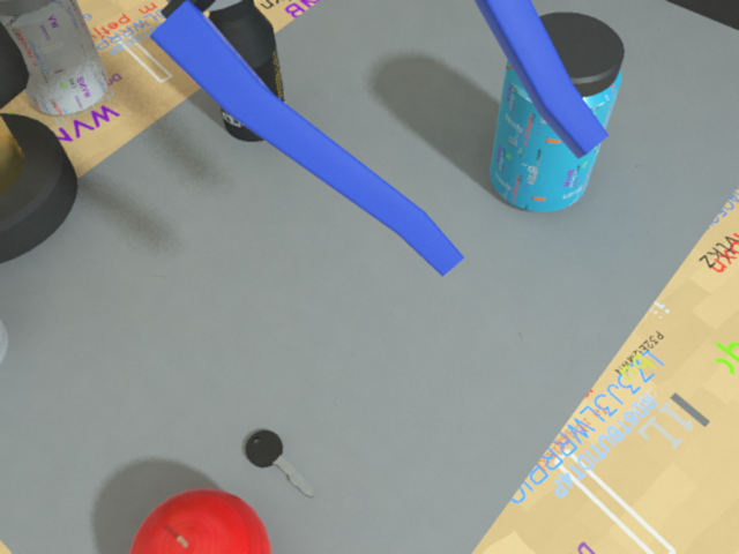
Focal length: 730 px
Kindly provide the distance between the key @ 273,456 and the jar @ 525,137.
A: 0.472 m
B: 0.122 m
C: 0.062 m
D: 0.240 m
D
What is the depth value of the spot at pixel 291,126?
A: 0.139 m
B: 0.227 m
B
Find the depth of the key @ 273,456.
A: 0.404 m
B: 0.621 m
A
Give the 3D distance separating the spot at pixel 497,167 and the spot at pixel 291,126.
A: 0.535 m
B: 0.151 m
C: 0.285 m
C
Say the depth of the jar @ 525,137.
A: 0.108 m
B: 0.219 m
C: 0.442 m
C
Need depth of the spot at pixel 383,343 from the camera.
A: 0.287 m
B: 0.185 m
C: 0.445 m
C
